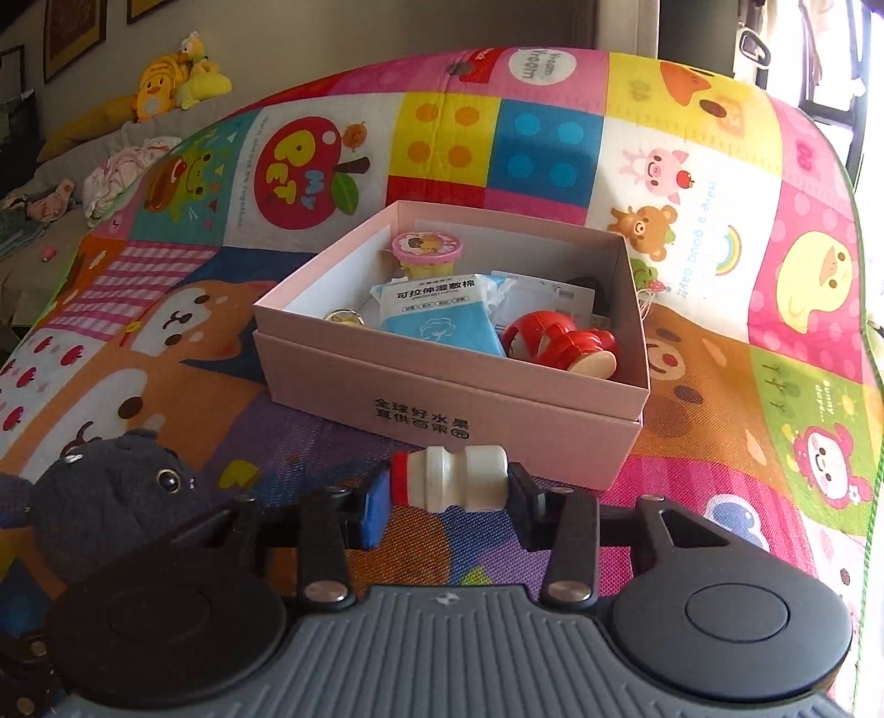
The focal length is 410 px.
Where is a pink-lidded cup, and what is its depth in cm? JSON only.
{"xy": [427, 249], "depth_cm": 31.3}
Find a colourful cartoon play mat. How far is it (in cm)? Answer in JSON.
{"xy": [166, 310], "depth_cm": 32.8}
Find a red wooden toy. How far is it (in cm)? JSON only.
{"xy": [558, 343], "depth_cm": 19.4}
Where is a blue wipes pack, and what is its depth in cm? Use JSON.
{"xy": [437, 312], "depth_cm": 23.1}
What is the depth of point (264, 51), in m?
0.951
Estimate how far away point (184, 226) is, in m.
0.434
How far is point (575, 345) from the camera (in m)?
0.188
